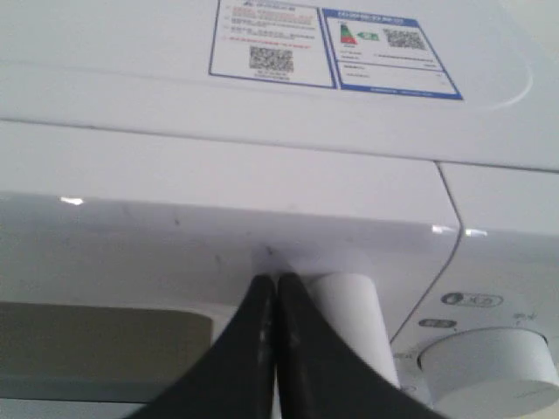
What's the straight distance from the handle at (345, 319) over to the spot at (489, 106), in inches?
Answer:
3.8 inches
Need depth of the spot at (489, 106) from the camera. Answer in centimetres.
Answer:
15.6 centimetres
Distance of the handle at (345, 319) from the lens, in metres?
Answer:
0.114 metres
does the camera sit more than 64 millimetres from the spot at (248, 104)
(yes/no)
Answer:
Yes
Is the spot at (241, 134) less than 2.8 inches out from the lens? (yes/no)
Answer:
No
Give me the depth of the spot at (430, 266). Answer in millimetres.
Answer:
123 millimetres
